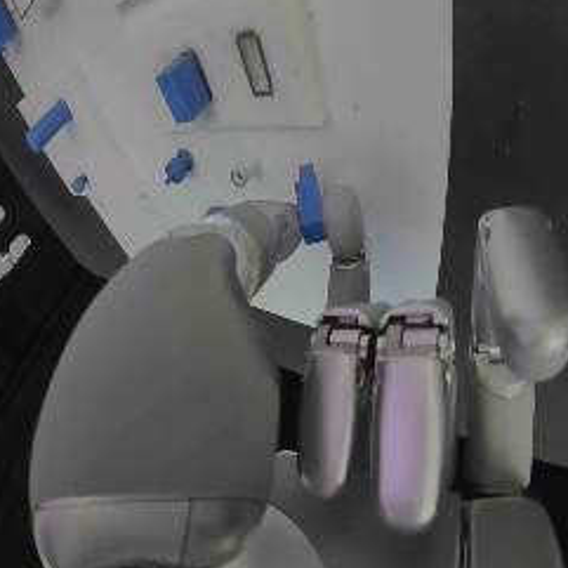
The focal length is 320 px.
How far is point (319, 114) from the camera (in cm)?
12.9
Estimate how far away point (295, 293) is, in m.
0.254
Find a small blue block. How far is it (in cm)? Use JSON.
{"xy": [185, 88], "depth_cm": 13.2}
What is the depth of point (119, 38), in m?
0.147
